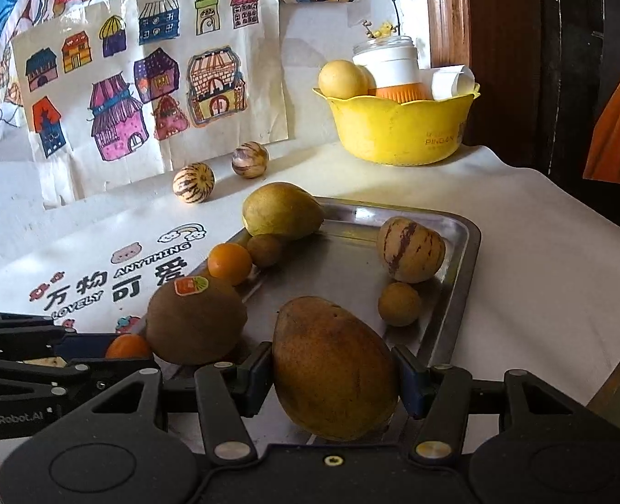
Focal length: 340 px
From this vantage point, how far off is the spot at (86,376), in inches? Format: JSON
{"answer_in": 5.2}

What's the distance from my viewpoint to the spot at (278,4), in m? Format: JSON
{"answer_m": 0.390}

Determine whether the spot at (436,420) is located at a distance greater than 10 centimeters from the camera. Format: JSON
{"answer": false}

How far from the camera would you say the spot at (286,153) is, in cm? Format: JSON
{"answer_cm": 51.3}

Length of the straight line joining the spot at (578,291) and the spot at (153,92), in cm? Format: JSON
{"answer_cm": 50.8}

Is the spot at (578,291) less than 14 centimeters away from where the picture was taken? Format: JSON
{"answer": false}

